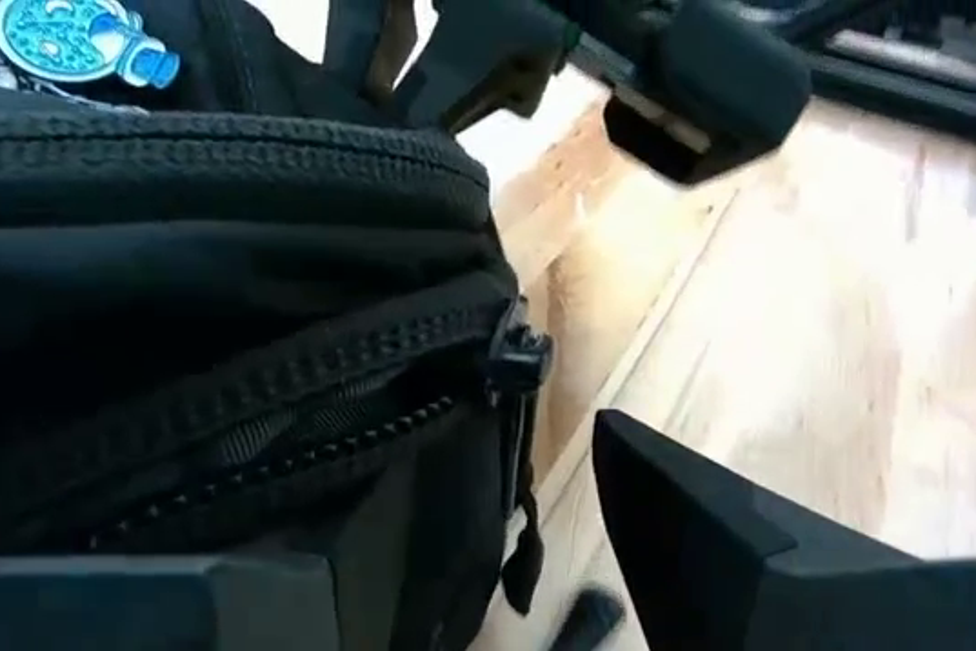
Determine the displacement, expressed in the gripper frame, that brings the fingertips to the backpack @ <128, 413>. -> 50 mm to the left / 20 mm up / 32 mm back
